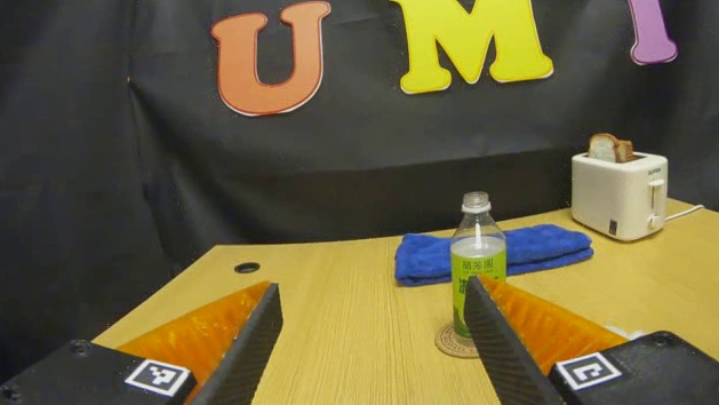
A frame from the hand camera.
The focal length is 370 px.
Relative to the camera, the spot at 422,155 sits at a depth of 71.9 cm.
Measured from the camera, the spot at 89,247 is 67.0 cm away.
Looking through the camera, the spot at 386,156 is about 72.8 cm away.
Looking through the camera, the spot at 308,78 is about 72.0 cm away.
